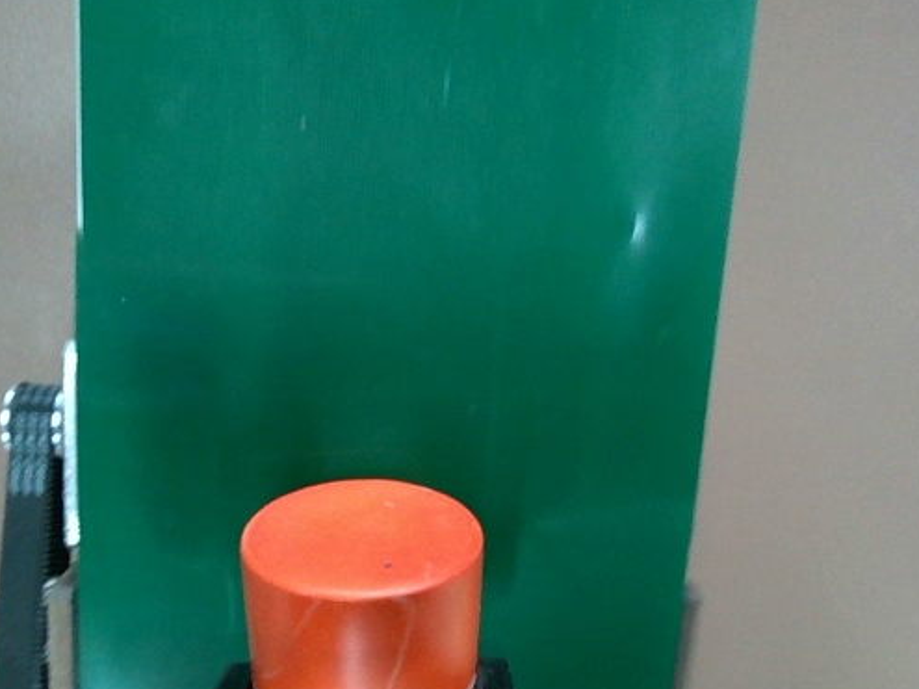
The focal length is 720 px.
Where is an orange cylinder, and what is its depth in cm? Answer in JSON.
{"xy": [362, 567], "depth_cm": 12.7}
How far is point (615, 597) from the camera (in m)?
0.182
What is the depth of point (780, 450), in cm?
26.2
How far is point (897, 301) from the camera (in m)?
0.259
